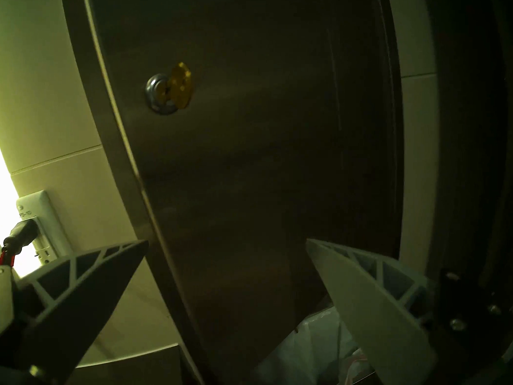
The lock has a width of 0.059 metres.
